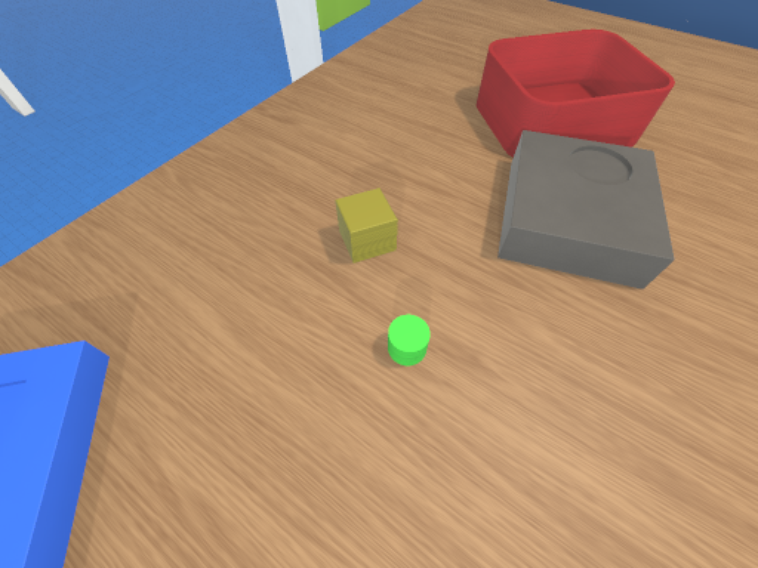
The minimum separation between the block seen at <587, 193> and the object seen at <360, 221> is 0.084 meters.
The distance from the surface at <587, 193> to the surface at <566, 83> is 0.240 meters.
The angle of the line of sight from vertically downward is 34°.
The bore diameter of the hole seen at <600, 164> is 0.052 meters.
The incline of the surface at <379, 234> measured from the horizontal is 90°.
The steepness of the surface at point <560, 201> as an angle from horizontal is 0°.
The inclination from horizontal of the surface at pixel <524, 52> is 90°.
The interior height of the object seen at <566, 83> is 0.057 meters.
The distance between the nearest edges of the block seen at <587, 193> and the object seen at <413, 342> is 0.098 meters.
